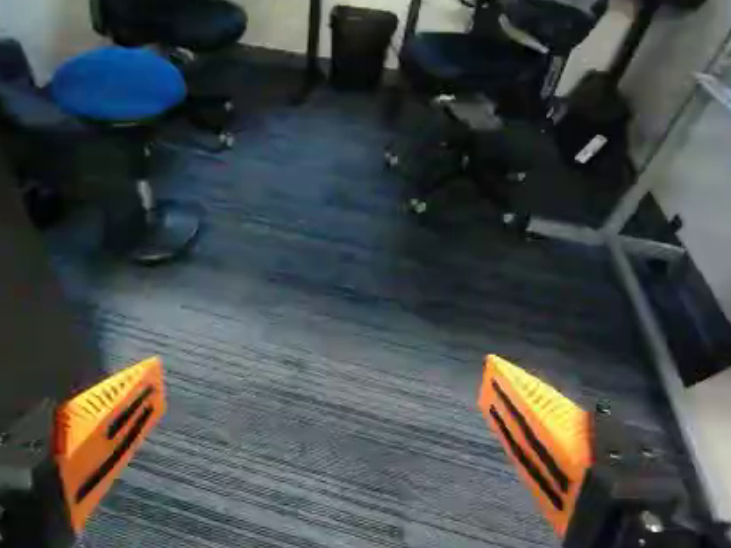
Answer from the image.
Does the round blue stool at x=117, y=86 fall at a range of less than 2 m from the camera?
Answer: yes
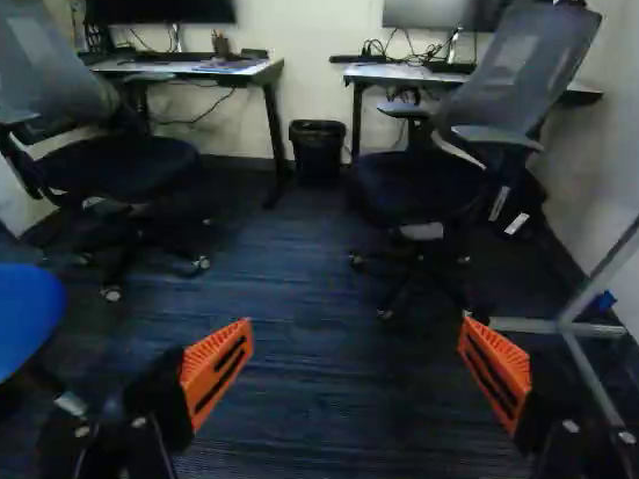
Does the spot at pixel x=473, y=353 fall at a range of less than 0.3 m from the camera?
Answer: yes
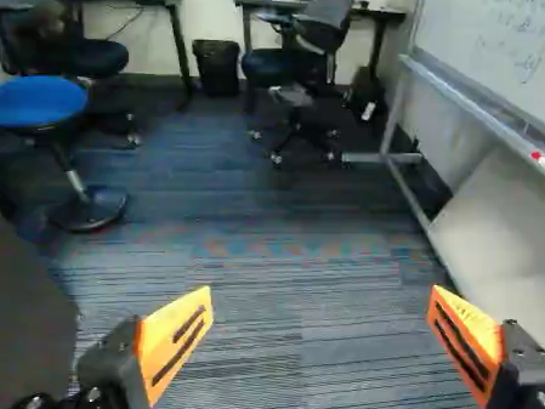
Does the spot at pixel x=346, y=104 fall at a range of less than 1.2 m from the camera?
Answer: no
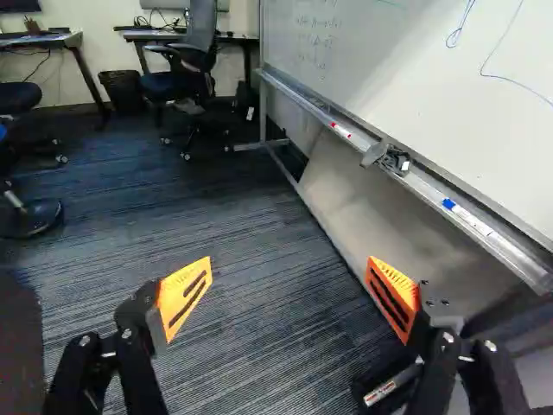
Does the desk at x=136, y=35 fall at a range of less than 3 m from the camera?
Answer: yes
